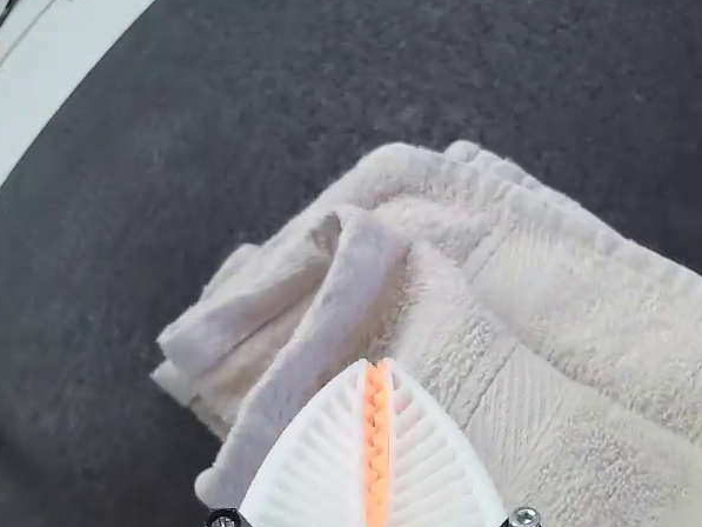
Query: Depth estimate for the towel near (547, 317), please. Answer in m. Round it. Return JSON.
Result: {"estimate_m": 0.20}
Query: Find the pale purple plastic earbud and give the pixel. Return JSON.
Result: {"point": null}
Query: camera to the spot at pixel (146, 200) distance pls
Answer in m. Round it. Return JSON.
Result: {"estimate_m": 0.32}
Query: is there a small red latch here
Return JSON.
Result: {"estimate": false}
